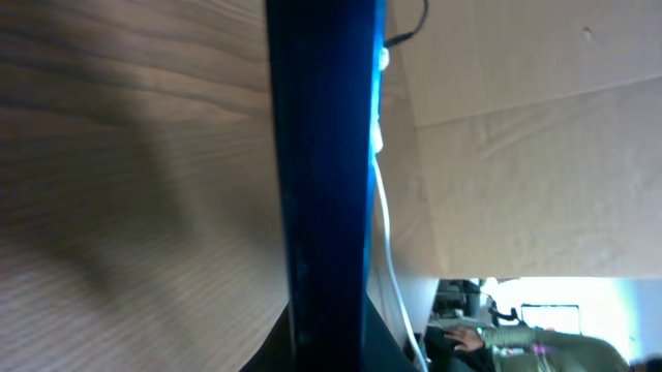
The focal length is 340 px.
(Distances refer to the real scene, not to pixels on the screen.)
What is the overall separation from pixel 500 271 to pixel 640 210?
312mm

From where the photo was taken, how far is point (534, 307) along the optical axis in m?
2.597

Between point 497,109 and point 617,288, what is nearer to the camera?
point 497,109

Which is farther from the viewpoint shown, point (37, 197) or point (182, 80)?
point (182, 80)

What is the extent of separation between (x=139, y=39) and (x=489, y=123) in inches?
29.86

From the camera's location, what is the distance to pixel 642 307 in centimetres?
250.6

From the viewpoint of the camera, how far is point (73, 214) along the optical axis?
14.6cm

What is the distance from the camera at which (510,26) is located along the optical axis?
28.14 inches

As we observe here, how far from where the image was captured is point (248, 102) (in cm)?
26.6

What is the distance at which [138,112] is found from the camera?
0.179 metres

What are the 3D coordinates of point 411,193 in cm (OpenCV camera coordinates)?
(16.7, 1.5, 72.1)

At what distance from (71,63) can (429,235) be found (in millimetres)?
798

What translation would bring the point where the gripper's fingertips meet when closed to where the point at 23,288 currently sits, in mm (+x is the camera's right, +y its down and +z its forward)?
(-117, 5, 31)

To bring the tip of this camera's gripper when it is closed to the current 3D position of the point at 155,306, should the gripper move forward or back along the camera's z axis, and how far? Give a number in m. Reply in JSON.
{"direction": "forward", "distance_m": 0.078}

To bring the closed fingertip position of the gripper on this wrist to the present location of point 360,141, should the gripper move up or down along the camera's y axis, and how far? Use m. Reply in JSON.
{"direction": "up", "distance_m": 0.040}

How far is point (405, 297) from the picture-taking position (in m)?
0.573

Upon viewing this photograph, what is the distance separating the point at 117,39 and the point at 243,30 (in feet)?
0.383

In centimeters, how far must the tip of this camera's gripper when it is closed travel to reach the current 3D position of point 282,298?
18.9

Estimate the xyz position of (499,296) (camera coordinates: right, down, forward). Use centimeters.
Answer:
(133.2, 88.1, 268.3)

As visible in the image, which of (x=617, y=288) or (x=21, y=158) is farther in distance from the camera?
(x=617, y=288)

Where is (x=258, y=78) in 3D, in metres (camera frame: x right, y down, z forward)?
(-0.063, -0.091, 0.282)

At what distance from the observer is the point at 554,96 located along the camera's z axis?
709 mm

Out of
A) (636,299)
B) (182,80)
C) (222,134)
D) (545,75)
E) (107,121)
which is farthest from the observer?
(636,299)

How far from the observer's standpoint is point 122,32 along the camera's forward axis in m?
0.177

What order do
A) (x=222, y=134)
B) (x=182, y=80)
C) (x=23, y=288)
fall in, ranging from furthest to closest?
(x=222, y=134) → (x=182, y=80) → (x=23, y=288)

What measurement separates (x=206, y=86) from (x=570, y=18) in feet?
2.522

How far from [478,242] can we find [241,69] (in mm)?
766
